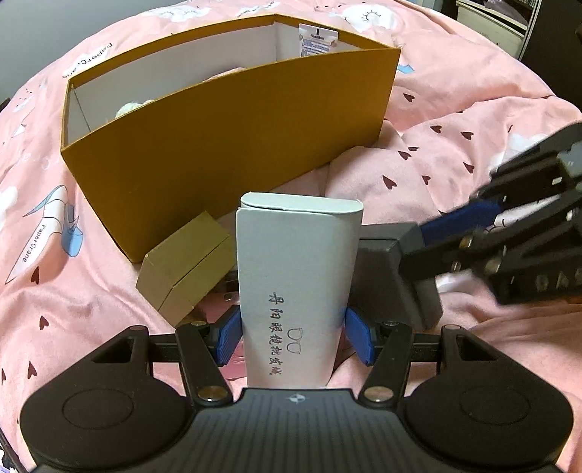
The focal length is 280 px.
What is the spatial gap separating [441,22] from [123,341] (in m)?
0.918

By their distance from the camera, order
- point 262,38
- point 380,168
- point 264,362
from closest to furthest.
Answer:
point 264,362 → point 380,168 → point 262,38

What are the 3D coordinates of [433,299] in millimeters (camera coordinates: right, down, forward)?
(85, 37, 150)

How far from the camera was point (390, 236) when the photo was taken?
150 millimetres

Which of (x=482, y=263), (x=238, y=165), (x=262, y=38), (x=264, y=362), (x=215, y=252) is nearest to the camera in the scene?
(x=482, y=263)

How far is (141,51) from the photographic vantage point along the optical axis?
0.244 metres

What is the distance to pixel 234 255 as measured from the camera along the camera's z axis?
18.4 cm

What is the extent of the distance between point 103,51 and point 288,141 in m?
0.718

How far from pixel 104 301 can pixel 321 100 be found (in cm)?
23.0

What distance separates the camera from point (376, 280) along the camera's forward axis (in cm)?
15.2

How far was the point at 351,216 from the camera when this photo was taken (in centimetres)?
11.4

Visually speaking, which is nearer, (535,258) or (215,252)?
(535,258)

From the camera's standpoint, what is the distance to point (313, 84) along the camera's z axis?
194 mm

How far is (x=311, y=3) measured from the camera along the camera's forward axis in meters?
0.628

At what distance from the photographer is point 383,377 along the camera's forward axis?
0.065 meters

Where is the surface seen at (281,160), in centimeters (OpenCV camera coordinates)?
(-0.8, -6.4, 23.2)

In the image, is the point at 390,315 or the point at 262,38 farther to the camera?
the point at 262,38

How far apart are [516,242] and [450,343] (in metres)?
0.045

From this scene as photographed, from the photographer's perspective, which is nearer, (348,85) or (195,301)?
(195,301)

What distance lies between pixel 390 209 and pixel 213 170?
0.150 m

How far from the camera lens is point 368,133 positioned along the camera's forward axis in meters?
0.284

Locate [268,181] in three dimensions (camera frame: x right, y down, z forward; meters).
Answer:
(-0.020, -0.047, 0.240)

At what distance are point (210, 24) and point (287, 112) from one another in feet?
0.700
